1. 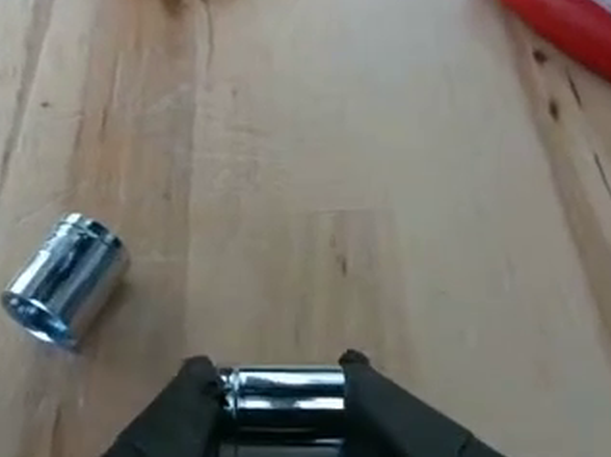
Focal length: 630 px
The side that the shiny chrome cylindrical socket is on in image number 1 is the left.
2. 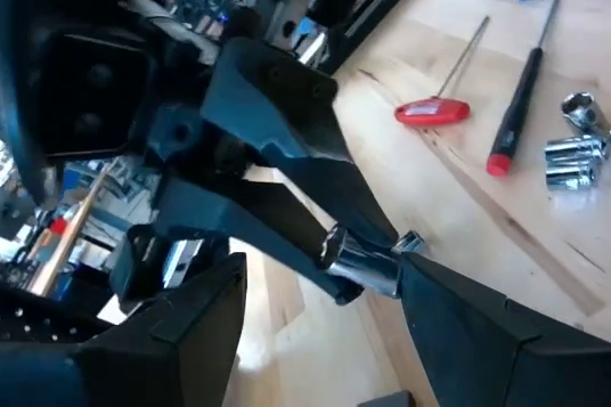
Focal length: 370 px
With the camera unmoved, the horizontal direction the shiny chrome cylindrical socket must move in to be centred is left.
